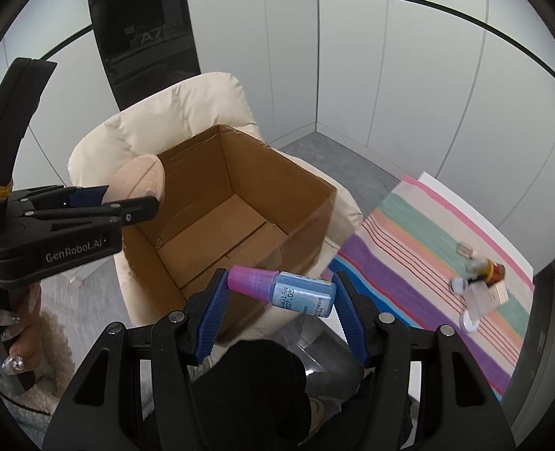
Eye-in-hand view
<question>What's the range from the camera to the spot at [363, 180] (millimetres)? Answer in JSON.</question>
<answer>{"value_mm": 1173}</answer>
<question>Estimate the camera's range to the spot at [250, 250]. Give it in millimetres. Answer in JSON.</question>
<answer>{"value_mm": 479}</answer>
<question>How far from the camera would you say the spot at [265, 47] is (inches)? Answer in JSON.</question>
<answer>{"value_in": 32}</answer>
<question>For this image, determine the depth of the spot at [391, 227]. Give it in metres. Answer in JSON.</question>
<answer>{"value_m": 0.45}</answer>
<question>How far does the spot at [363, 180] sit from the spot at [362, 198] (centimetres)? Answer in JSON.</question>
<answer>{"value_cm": 14}</answer>
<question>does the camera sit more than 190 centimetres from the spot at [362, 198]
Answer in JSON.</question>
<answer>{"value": false}</answer>
